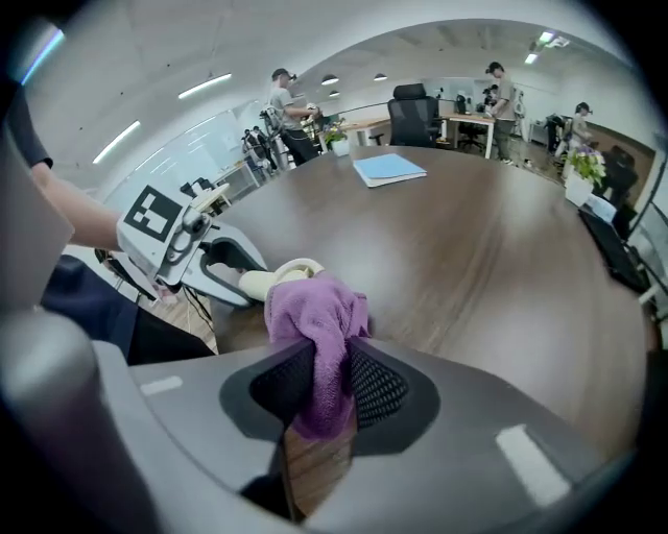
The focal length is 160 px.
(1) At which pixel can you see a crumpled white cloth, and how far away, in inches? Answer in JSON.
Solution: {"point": null, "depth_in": null}
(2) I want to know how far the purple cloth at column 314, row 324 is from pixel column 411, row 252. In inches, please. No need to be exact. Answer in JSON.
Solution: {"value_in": 6}
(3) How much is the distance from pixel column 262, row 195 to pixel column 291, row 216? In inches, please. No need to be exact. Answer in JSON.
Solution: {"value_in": 12}
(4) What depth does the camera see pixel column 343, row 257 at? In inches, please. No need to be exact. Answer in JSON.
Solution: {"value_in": 9}
